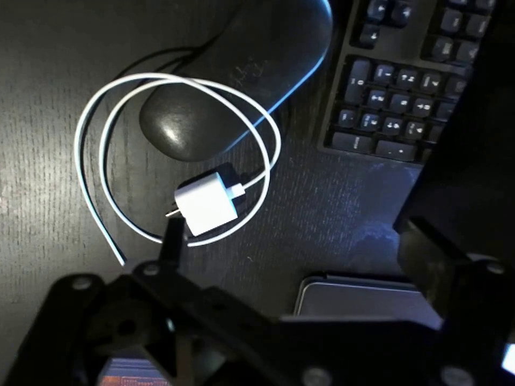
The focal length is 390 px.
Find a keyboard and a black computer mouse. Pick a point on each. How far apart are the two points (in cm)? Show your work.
Keyboard: at (404, 55), depth ≈ 30.0 cm
Black computer mouse: at (264, 57), depth ≈ 28.7 cm
Difference across the image ≈ 10.9 cm
Depth difference = 30.0 - 28.7 = 1.3 cm
Total distance = √(difference across the image² + depth difference²) = √(10.9² + 1.3²) = 11.0 cm
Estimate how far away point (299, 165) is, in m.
0.36
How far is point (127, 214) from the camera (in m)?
0.36
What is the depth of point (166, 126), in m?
0.30
